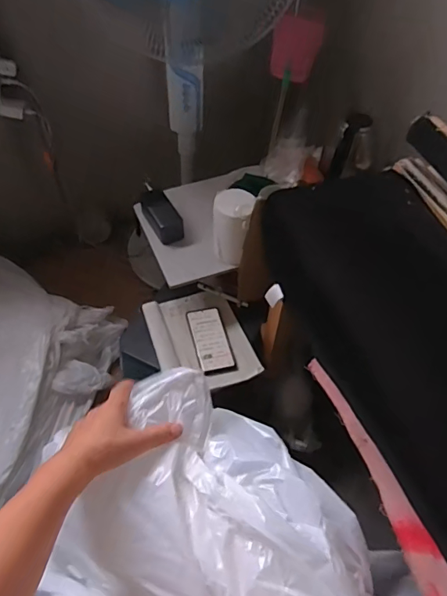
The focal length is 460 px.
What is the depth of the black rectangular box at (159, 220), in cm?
102.5
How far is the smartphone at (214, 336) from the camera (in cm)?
98.4
